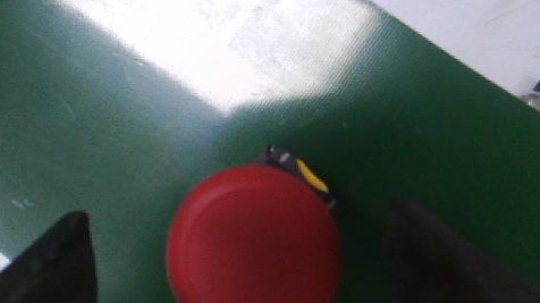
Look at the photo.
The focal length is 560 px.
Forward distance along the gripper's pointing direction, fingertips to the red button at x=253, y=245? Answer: About 14 mm.
